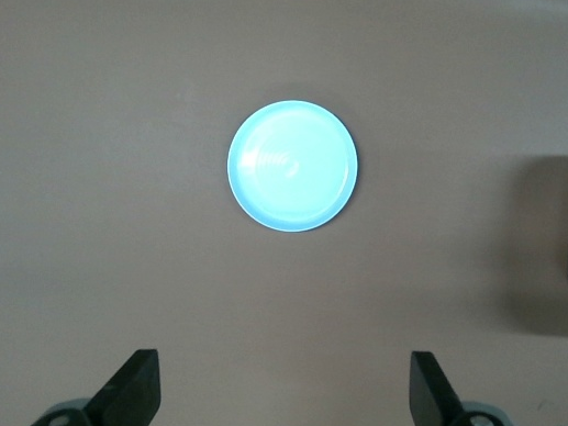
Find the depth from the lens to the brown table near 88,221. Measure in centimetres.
about 66.7 centimetres
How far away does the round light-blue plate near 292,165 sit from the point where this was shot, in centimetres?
about 61.9 centimetres
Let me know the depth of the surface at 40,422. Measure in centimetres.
about 11.0 centimetres
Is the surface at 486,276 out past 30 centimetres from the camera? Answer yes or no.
yes
